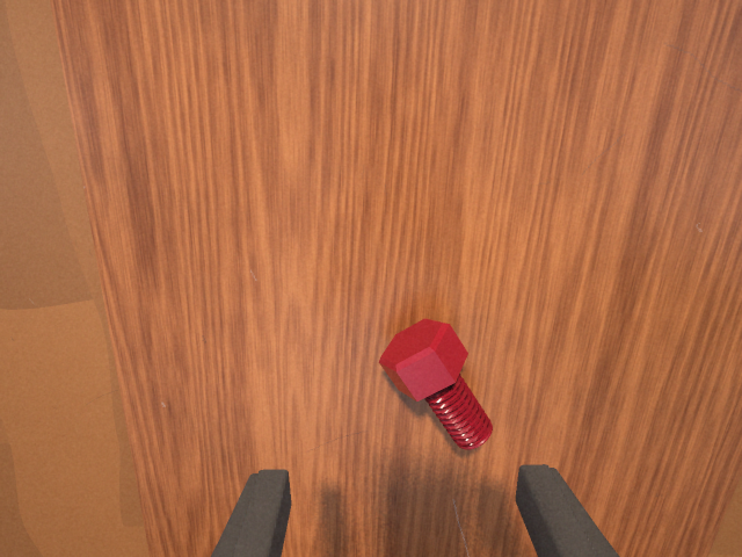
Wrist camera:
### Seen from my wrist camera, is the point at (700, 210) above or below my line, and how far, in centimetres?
6.0 up

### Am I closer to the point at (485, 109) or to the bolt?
bolt

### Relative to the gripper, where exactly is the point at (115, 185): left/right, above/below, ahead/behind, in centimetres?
9.7 left / 6.7 up / 6.6 forward

